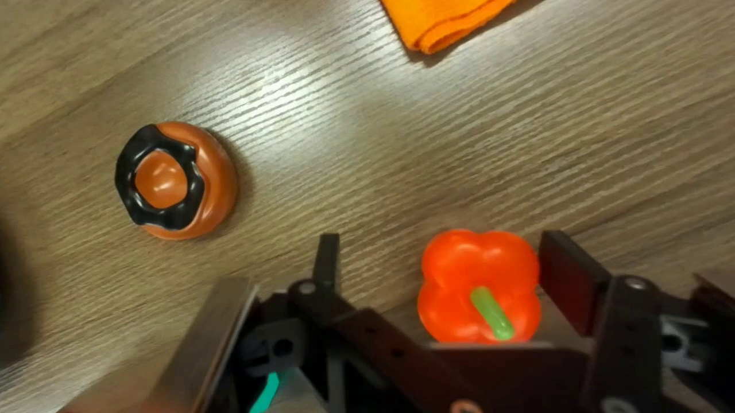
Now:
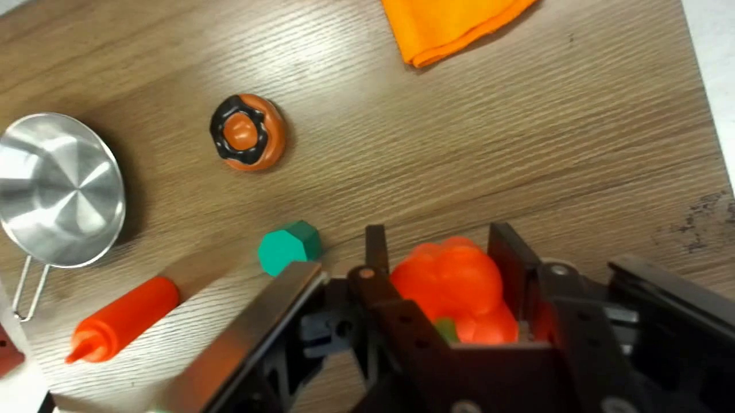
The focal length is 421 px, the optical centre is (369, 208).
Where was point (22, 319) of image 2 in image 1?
out of view
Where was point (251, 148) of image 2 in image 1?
[179, 203]
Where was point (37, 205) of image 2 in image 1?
out of view
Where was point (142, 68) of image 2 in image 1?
[21, 104]
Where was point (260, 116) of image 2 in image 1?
[191, 152]
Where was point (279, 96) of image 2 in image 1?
[222, 122]
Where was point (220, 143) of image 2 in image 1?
[131, 201]
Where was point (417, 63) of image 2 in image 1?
[427, 45]
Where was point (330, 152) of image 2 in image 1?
[305, 197]
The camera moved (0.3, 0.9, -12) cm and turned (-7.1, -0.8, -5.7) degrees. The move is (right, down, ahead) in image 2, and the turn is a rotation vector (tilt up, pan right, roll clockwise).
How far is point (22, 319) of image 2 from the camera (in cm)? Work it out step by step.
In image 1: out of view, so can't triangulate
Depth ≈ 41.6 cm
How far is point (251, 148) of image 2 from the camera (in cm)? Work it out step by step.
In image 1: (179, 203)
Lens distortion: small
Corrected for the turn = (179, 203) rotated by (7.1, 0.8, 5.7) degrees = (188, 132)
Disparity in x = 188 - 251 = -63 px
Pixels from centre = 188 - 369 = -181 px
Depth = (focal length * move right - pixels from centre * move ahead) / disparity = (421 * 0.3 - (-181) * (-12)) / (-63) = (126.3 - 2172) / (-63) = -2045.7 / (-63) = 32.5 cm
